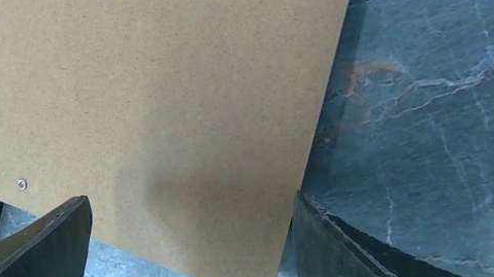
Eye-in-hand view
> How far away is the brown backing board near (78, 49) from the hand's fingertips?
(A) 0.043 meters
(B) 0.081 meters
B
